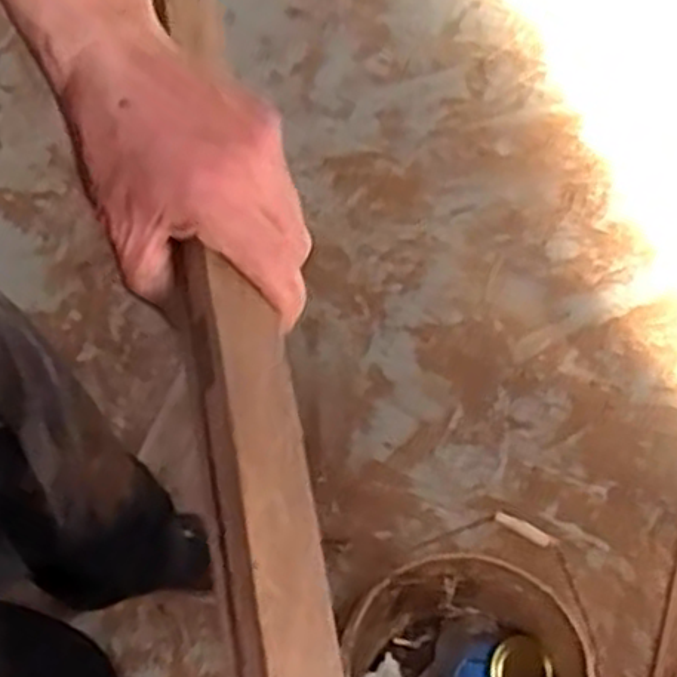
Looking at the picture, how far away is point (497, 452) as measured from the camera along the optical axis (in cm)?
134.4

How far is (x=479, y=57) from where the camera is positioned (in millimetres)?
1636

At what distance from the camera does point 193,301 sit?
0.427 meters

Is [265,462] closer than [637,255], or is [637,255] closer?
[265,462]

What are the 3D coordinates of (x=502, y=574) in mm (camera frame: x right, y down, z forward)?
(177, 254, 1032)

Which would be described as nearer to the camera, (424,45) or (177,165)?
(177,165)

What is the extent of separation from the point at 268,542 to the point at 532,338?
109.7 cm

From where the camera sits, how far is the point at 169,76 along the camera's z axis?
1.388ft

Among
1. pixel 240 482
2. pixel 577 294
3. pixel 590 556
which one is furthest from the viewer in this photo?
pixel 577 294

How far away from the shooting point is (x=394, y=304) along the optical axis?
144.8 cm

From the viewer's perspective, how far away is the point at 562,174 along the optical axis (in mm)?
1547

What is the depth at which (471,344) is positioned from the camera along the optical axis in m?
1.418

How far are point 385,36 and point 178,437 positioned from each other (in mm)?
747

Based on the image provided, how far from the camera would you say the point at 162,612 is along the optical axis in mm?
1240

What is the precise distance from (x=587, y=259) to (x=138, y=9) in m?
1.142

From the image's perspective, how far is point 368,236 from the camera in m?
1.502

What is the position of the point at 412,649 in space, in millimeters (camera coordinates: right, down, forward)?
(95, 399, 1222)

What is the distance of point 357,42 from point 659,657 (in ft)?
3.502

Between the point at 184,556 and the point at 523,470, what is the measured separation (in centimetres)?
47.1

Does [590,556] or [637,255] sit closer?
[590,556]

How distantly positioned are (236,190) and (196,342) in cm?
6.6

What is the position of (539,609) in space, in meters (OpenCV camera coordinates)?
(0.219, 0.294, 1.034)

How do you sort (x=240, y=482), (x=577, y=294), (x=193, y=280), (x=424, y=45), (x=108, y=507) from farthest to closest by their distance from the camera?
(x=424, y=45), (x=577, y=294), (x=108, y=507), (x=193, y=280), (x=240, y=482)
